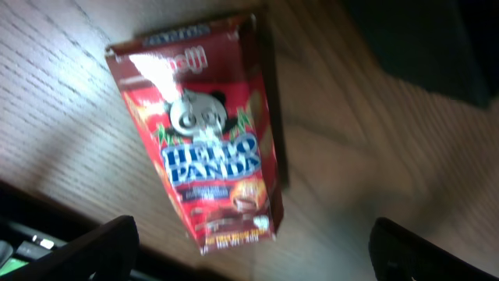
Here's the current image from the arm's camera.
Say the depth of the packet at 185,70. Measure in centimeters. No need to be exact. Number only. 12
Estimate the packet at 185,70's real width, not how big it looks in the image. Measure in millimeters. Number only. 74
